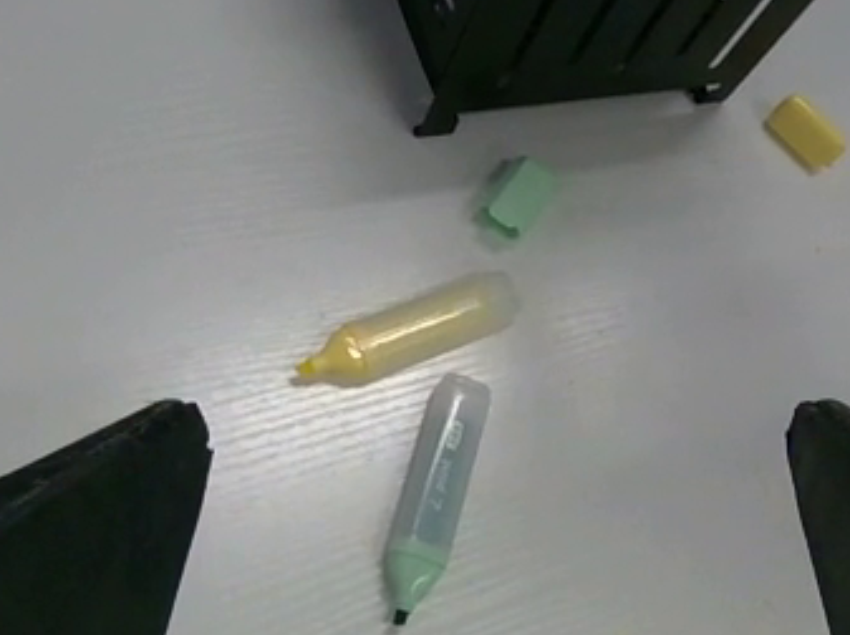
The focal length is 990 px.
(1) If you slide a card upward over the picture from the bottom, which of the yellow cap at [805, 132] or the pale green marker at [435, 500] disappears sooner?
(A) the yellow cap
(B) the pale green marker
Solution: (B)
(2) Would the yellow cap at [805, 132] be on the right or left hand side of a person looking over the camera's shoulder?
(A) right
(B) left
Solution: (A)
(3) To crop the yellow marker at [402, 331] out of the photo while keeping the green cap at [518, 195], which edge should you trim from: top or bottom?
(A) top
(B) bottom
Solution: (B)
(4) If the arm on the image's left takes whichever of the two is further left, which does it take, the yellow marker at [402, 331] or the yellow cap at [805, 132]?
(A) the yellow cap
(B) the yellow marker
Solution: (B)
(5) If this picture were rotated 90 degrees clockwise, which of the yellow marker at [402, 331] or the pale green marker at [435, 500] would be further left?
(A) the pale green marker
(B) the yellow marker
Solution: (A)
